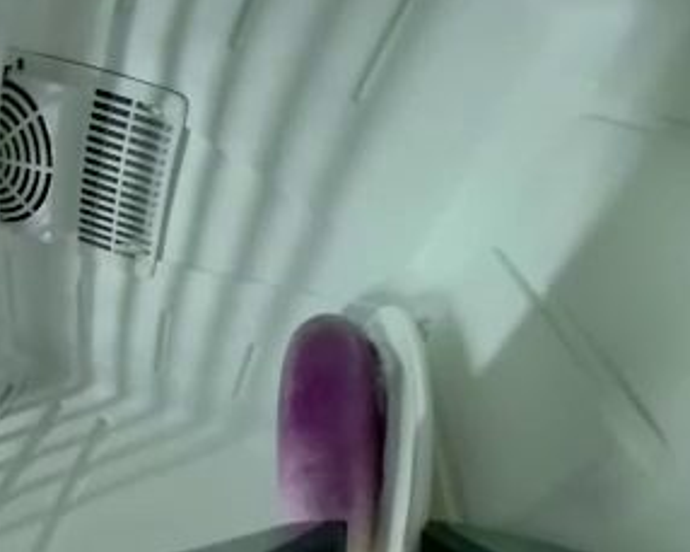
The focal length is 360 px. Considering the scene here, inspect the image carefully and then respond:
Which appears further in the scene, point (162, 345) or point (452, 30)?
point (162, 345)

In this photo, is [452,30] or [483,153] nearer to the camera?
[452,30]

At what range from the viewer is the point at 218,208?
0.197m

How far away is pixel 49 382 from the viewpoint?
9.62 inches

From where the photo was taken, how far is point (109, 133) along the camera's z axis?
0.176 meters

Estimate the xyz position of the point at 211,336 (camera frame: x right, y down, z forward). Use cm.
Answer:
(-9.0, 3.8, 23.7)

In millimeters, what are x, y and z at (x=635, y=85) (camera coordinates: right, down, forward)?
(96, -71, 101)

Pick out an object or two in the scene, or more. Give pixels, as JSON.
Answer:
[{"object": "plate", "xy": [401, 468]}, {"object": "eggplant", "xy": [322, 415]}]

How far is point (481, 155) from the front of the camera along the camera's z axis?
0.175 m

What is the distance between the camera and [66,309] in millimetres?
224

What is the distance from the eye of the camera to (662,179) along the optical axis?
8.3 centimetres

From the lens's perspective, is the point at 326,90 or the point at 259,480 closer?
the point at 326,90

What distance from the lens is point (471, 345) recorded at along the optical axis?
0.139m

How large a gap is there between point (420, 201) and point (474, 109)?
0.172 ft

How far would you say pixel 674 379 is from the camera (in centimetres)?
6.0

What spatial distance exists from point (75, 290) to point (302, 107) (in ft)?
0.600

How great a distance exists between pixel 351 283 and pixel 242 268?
0.064 metres

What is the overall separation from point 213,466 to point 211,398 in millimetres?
53
